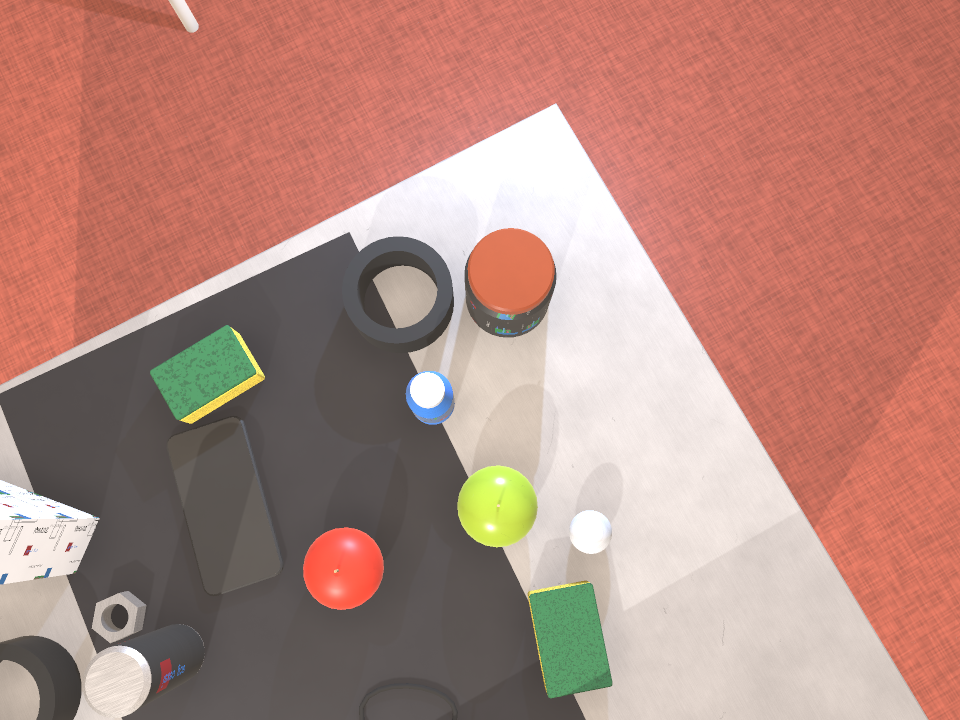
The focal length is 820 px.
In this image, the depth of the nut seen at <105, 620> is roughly 755 mm.
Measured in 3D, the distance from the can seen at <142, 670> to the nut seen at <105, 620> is 150 mm.
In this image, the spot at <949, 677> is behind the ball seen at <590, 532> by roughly 764 mm.
